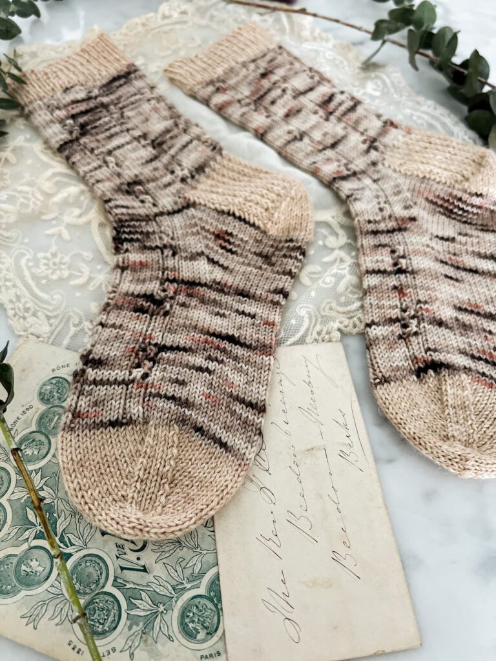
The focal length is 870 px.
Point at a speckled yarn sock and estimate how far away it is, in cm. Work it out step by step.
Location: (169, 297)
Edges: (102, 35), (181, 531)
Size in the image = sqrt((181 - 102)**2 + (531 - 35)**2) = 502 px
True size ~ 27.1 cm
Depth = focal length * true size / size in the image = 870 * 27.1 / 502 = 47.0 cm
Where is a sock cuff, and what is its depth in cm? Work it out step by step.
Location: (73, 70)
Edges: (16, 93), (120, 51)
Size in the image = sqrt((120 - 16)**2 + (93 - 51)**2) = 112 px
True size ~ 7.1 cm
Depth = focal length * true size / size in the image = 870 * 7.1 / 112 = 55.2 cm
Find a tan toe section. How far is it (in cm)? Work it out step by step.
Location: (148, 480)
Edges: (64, 477), (241, 482)
Size in the image = sqrt((241 - 64)**2 + (482 - 477)**2) = 177 px
True size ~ 8.3 cm
Depth = focal length * true size / size in the image = 870 * 8.3 / 177 = 40.8 cm
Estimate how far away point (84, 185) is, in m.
0.524
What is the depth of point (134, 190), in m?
0.518
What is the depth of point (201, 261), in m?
0.492
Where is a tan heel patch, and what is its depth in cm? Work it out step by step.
Location: (256, 198)
Edges: (199, 177), (312, 221)
Size in the image = sqrt((312 - 199)**2 + (221 - 177)**2) = 121 px
True size ~ 7.1 cm
Depth = focal length * true size / size in the image = 870 * 7.1 / 121 = 51.0 cm
